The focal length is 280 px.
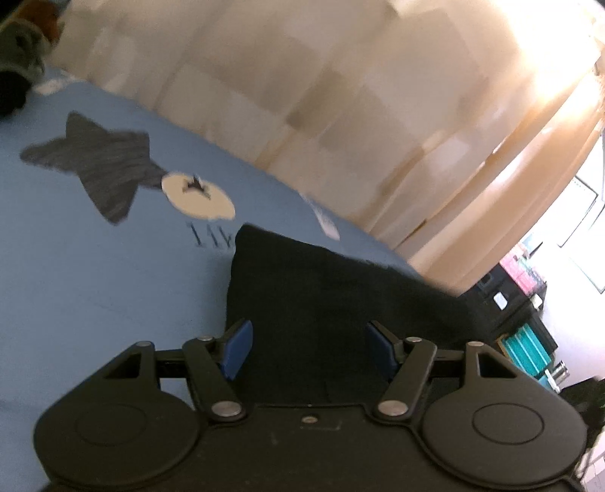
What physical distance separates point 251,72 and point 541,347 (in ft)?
6.727

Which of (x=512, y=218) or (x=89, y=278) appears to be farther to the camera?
(x=512, y=218)

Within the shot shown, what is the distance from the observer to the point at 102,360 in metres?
0.125

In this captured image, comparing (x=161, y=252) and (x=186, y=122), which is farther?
(x=186, y=122)

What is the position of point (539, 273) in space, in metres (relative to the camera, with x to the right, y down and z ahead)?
(1.670, 0.157, 1.539)

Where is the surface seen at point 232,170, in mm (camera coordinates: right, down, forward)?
(-145, -153, 494)

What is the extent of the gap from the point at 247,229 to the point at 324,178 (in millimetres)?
483

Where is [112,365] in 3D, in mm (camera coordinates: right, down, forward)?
(-63, 36, 67)

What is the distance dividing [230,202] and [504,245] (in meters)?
0.943

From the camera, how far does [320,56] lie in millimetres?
498

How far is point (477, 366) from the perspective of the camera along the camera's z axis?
0.071 m

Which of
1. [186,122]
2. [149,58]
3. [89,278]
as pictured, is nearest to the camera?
[89,278]

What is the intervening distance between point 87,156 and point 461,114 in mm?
869

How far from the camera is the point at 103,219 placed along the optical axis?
20.2 centimetres

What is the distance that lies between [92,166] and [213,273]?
0.193m

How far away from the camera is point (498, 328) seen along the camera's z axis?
1.479m

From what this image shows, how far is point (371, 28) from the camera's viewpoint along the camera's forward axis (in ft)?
1.531

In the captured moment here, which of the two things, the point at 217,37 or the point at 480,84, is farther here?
the point at 480,84

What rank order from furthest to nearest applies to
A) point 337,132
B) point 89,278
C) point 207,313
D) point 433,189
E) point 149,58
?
1. point 433,189
2. point 337,132
3. point 149,58
4. point 207,313
5. point 89,278

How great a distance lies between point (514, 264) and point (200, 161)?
195.9 centimetres

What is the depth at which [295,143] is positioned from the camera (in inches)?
24.47

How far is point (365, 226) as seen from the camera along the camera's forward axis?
2.738 ft

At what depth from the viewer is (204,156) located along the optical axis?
0.461 m
